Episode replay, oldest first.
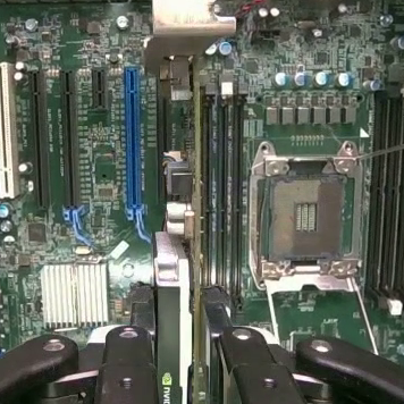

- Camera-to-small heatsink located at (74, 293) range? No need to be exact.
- about 31 centimeters
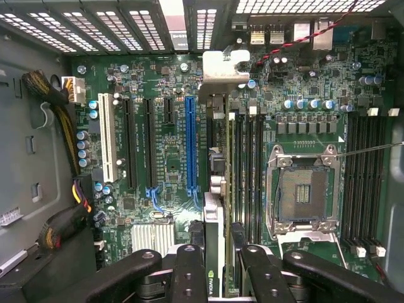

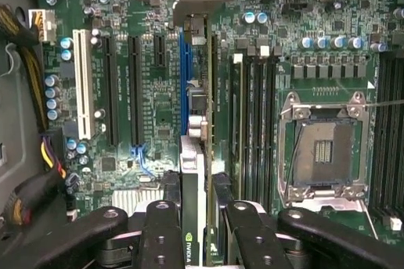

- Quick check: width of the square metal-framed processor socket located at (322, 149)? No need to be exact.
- about 8 centimeters
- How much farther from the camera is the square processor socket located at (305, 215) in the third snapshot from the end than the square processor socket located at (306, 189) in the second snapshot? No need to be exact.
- 4 centimeters
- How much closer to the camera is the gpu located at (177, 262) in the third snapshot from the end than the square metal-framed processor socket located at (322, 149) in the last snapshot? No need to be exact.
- 12 centimeters
